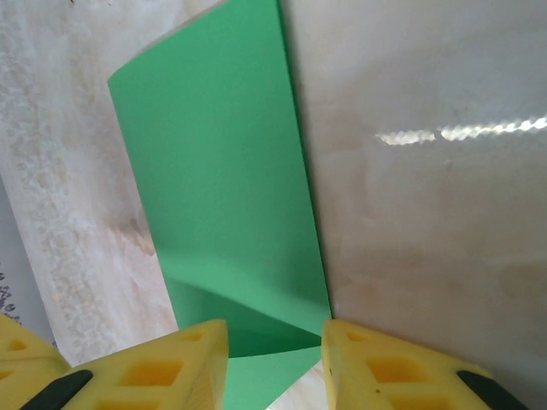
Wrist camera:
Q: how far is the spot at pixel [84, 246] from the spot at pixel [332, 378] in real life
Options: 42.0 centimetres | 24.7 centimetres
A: 24.7 centimetres
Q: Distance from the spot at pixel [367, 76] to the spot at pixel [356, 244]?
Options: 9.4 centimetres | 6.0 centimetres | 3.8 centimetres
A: 3.8 centimetres
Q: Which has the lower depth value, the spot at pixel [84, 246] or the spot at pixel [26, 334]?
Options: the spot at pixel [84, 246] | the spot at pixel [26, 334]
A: the spot at pixel [26, 334]
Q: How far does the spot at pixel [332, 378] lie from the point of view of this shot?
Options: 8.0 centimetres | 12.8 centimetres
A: 8.0 centimetres
